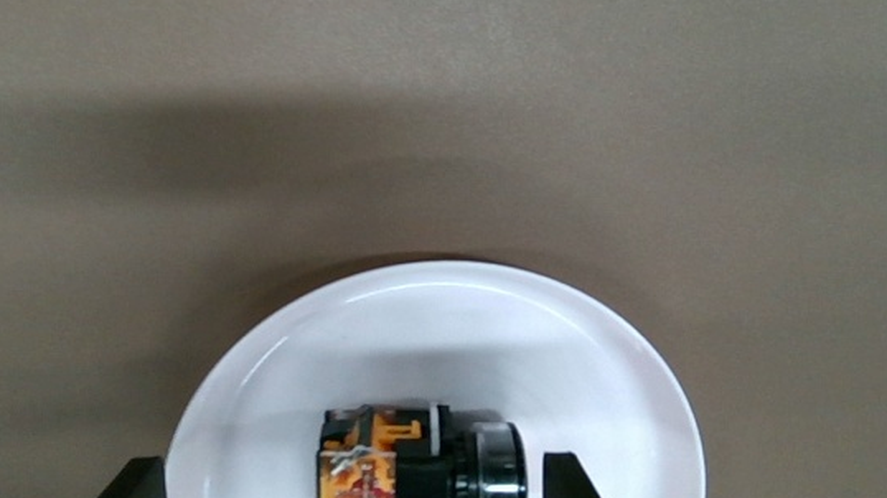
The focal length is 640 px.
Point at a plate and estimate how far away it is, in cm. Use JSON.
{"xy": [508, 342], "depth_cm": 21.5}
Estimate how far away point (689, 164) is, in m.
0.211
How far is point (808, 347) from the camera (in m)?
0.229
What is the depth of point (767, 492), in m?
0.242
